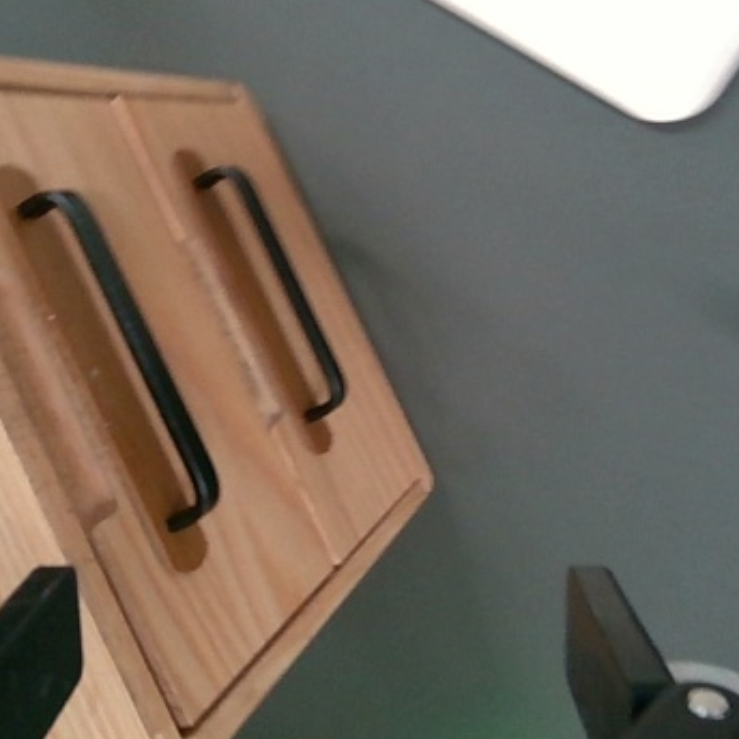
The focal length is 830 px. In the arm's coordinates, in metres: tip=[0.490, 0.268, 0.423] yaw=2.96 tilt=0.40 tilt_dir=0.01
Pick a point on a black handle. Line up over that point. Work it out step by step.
Black handle: at (67, 200)
Going straight down, the gripper lands at: (609, 250)
Offset right in the picture ≈ -0.204 m
Offset up in the picture ≈ 0.054 m
Picture right, in the arm's axes = (cos(yaw), sin(yaw)) = (cos(2.96), sin(2.96)) = (-0.984, 0.181)
Picture up, in the arm's axes = (-sin(yaw), cos(yaw)) = (-0.181, -0.984)
Move = offset right · picture right + offset up · picture up = -0.204 · (-0.984, 0.181) + 0.054 · (-0.181, -0.984) = (0.191, -0.090) m
New position = tip + move = (0.490, 0.268) + (0.191, -0.090) = (0.681, 0.178) m
Length of the move = √(0.191² + (-0.090)²) = 0.211 m
Lined up already (within 0.02 m)? 0.211 ≥ 0.02, so no
